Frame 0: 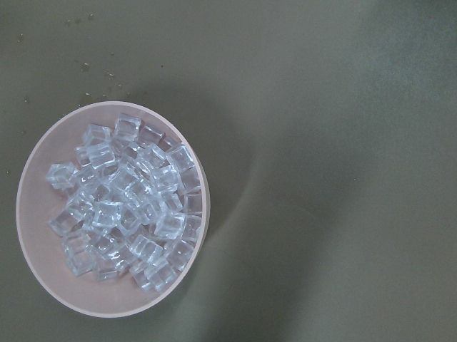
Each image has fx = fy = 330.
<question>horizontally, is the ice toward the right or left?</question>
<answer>left</answer>
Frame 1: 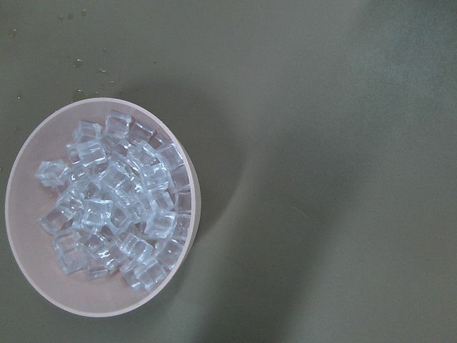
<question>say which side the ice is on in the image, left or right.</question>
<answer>left</answer>
